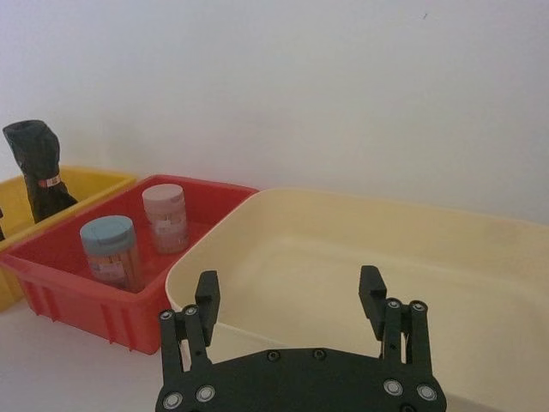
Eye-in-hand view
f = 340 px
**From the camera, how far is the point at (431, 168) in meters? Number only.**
0.402

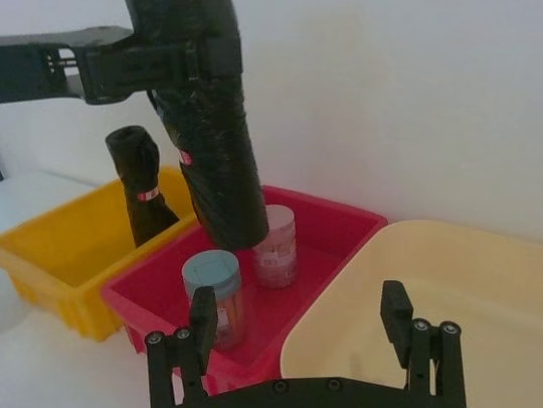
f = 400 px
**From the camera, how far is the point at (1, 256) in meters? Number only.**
0.411

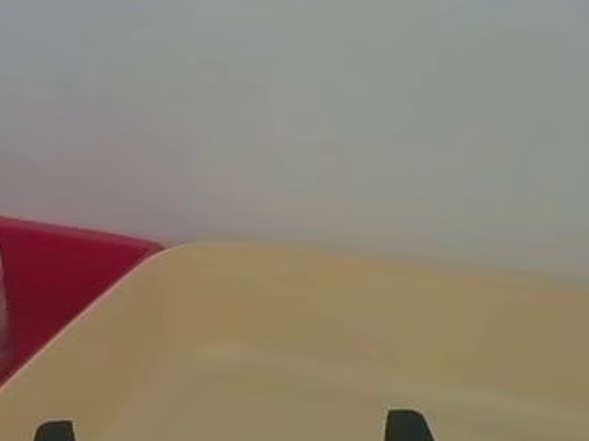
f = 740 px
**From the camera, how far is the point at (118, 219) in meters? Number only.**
0.473

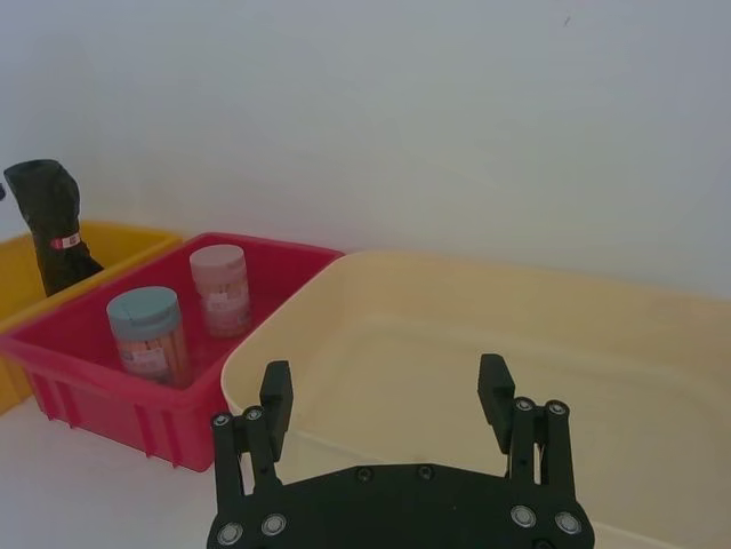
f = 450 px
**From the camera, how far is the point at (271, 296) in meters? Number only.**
0.502

